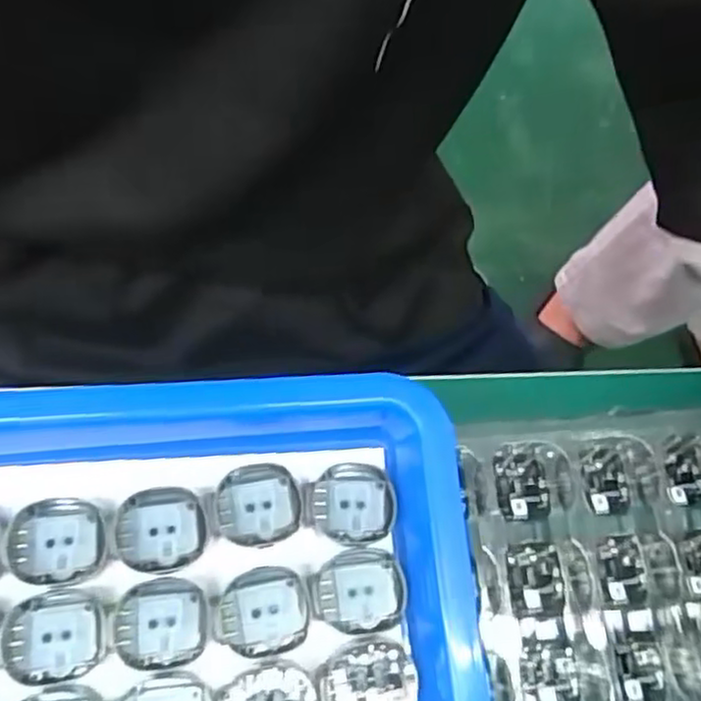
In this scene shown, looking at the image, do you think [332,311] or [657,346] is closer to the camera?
[332,311]

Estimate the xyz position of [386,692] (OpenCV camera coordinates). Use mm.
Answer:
(10, 98, 204)

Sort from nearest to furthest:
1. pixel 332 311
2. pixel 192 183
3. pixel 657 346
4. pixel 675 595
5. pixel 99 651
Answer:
1. pixel 99 651
2. pixel 675 595
3. pixel 192 183
4. pixel 332 311
5. pixel 657 346

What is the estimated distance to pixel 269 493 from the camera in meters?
0.22

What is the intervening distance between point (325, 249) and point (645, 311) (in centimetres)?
54.4

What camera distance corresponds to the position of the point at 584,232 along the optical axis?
47.79 inches

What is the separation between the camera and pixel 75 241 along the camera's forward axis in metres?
0.31

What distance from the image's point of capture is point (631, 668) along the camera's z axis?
243 millimetres

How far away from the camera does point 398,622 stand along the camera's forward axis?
0.21m

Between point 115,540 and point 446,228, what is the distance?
30.1cm

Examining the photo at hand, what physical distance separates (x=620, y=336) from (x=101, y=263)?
69.0cm

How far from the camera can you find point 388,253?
378mm

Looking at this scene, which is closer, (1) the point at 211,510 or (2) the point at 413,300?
(1) the point at 211,510

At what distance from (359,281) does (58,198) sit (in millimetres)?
164

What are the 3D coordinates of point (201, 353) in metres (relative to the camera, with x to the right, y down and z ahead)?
(-0.079, 0.002, 0.380)

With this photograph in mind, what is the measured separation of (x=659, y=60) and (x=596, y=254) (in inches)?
22.74

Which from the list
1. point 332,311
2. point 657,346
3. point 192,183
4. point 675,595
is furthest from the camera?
point 657,346

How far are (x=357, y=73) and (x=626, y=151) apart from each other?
1.01 m

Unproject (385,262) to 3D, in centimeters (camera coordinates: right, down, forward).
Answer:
(1.9, -4.8, 38.7)

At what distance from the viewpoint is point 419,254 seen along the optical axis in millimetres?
411

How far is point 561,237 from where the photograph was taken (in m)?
1.24

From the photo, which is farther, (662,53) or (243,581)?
(662,53)

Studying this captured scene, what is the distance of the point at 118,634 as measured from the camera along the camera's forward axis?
0.20m
